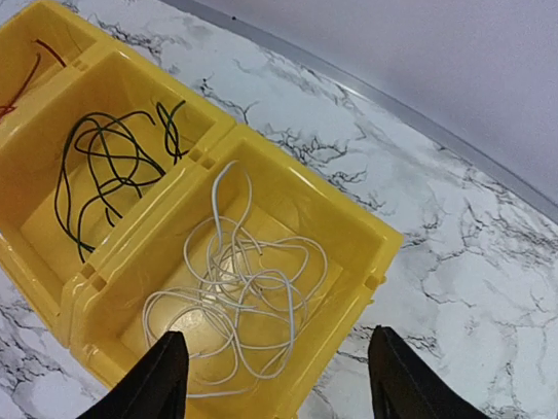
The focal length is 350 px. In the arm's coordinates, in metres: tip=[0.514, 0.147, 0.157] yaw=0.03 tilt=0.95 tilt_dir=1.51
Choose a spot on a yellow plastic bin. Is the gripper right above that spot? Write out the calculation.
Yellow plastic bin: pixel (9, 172)
Going straight down, the gripper lands at: (251, 345)
Offset right in the picture ≈ -0.177 m
Offset up in the picture ≈ 0.095 m
Picture right, in the arm's axes = (cos(yaw), sin(yaw)) = (cos(0.03), sin(0.03)) = (1.000, 0.030)
Picture up, in the arm's axes = (-sin(yaw), cos(yaw)) = (-0.030, 1.000)
Move = offset right × picture right + offset up × picture up = -0.177 × (1.000, 0.030) + 0.095 × (-0.030, 1.000) = (-0.180, 0.090) m
Target = tip + move = (0.514, 0.147) + (-0.180, 0.090) = (0.334, 0.237) m
Distance to move = √((-0.180)² + 0.090²) = 0.201 m
Lined up (within 0.02 m)? 0.201 ≥ 0.02, so no
